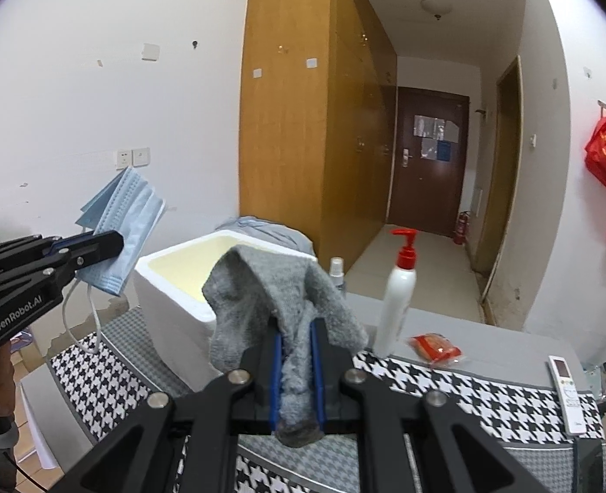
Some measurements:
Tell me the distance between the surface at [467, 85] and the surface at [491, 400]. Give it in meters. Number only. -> 3.914
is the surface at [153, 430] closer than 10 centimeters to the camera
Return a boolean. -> true
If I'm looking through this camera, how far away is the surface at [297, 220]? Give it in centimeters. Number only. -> 156.9
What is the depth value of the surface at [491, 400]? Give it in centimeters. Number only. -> 26.8
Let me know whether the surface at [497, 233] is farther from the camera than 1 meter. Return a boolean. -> true
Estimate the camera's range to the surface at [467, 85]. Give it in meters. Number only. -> 2.616
